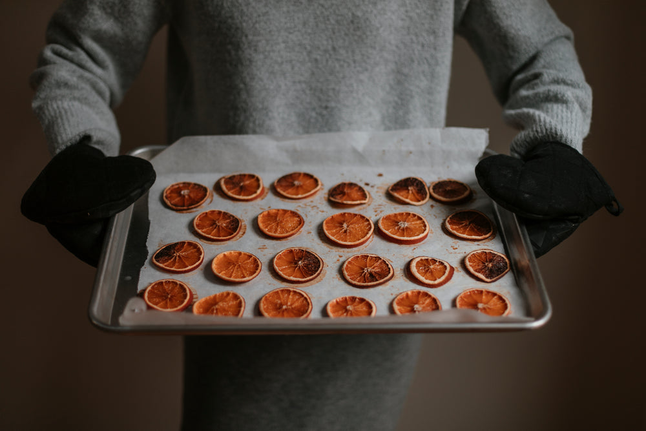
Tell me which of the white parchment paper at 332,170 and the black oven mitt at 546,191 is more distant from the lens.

white parchment paper

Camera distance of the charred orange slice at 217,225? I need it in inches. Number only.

34.3

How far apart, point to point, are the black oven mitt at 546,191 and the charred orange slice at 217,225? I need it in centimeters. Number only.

35.0

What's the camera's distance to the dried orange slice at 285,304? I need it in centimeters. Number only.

79.1

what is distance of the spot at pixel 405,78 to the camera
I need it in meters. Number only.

0.943

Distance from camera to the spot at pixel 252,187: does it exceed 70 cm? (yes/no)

Yes.

